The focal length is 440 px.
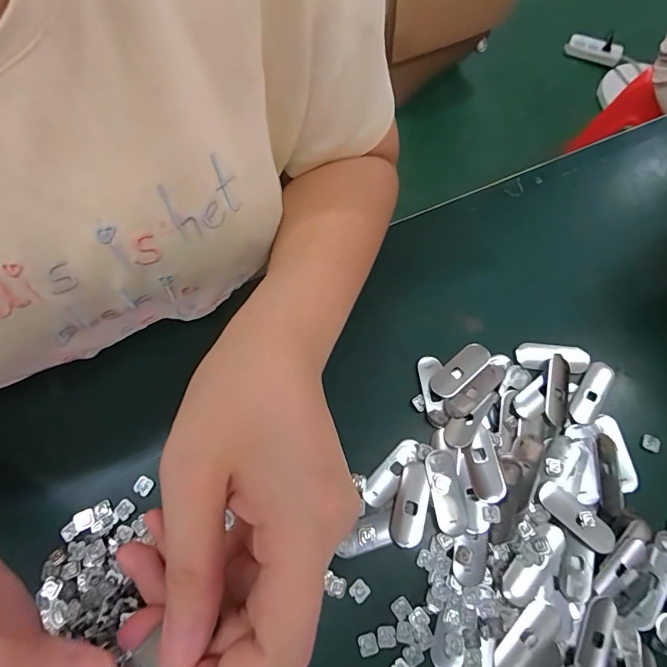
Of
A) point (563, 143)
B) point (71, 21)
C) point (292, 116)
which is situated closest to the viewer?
point (71, 21)

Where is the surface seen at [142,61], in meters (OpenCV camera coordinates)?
(-0.073, -0.104, 0.169)

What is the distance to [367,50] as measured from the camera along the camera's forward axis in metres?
0.247

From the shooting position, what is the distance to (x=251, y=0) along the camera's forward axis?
0.594ft

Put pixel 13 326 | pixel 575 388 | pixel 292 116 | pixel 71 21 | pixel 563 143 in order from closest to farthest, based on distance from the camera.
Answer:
pixel 71 21 < pixel 13 326 < pixel 292 116 < pixel 575 388 < pixel 563 143

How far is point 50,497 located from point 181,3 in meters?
0.276

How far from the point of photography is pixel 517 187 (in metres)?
0.380

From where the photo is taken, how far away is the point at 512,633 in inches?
9.70

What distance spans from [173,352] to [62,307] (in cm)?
9.9

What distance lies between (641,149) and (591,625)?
1.281ft

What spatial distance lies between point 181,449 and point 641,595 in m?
0.283

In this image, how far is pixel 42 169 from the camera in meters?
0.176

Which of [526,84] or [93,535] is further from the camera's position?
[526,84]

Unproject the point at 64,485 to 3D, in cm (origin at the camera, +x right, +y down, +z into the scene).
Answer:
(-17.1, 9.7, 27.7)

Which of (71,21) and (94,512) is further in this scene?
(94,512)

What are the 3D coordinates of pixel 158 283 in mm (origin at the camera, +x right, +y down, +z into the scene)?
(-93, -27, 235)

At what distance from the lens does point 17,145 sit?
0.552 ft

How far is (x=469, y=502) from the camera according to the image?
277 millimetres

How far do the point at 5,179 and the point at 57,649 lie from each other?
0.544 ft

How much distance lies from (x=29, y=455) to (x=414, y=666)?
0.875ft

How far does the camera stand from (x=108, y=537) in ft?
0.852

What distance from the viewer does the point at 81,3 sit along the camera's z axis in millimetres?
153

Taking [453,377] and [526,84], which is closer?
[453,377]
